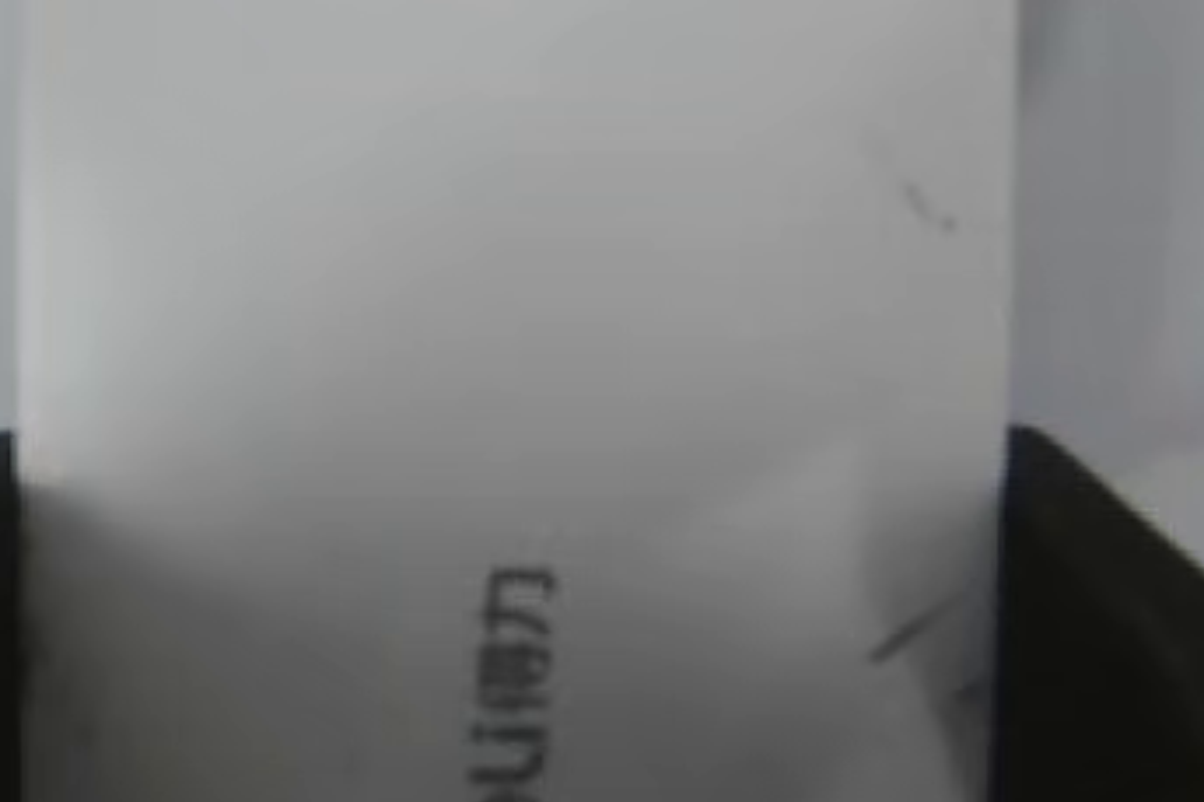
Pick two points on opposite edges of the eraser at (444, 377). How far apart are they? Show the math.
Physical span ≈ 6.0 cm
Endpoints: (18, 367), (1005, 391)
Span in the image = √((1005 - 18)² + (391 - 367)²) = 987 px
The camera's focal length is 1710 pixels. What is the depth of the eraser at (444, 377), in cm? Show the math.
Depth = focal length · physical span / span in the image = 1710 · 6.0 / 987 = 10.4 cm
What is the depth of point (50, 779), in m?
0.11
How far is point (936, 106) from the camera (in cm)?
10.4
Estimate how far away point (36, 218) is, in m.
0.10
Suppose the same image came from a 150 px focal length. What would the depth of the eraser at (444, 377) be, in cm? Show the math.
Depth = focal length · physical span / span in the image = 150 · 6.0 / 987 = 0.9 cm
